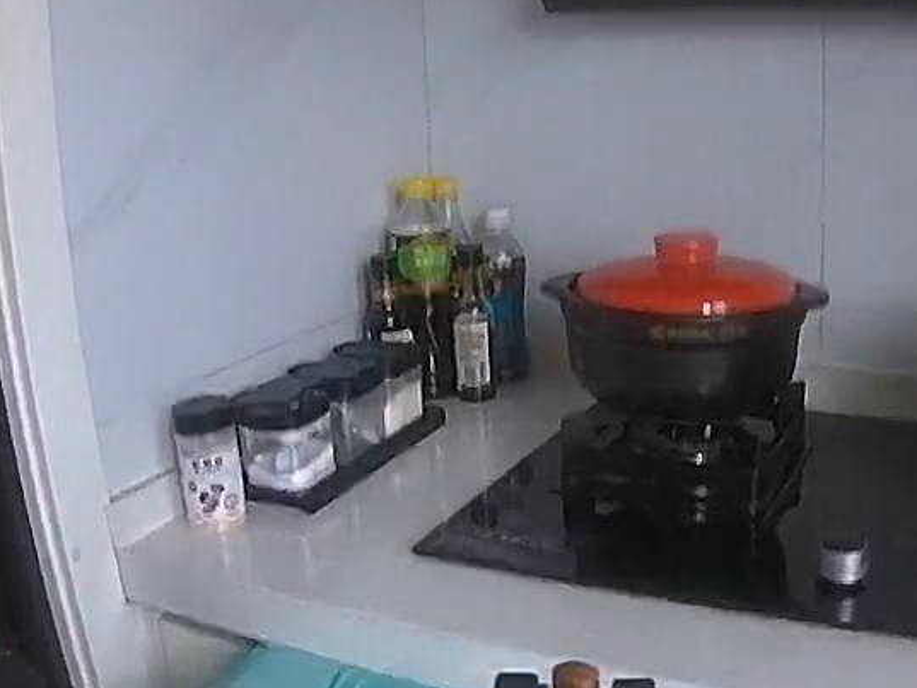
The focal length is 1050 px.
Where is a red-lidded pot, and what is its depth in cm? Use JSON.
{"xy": [685, 333], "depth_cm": 84.4}
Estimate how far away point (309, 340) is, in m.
1.09
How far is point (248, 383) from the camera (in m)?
1.01
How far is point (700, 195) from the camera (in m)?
1.15
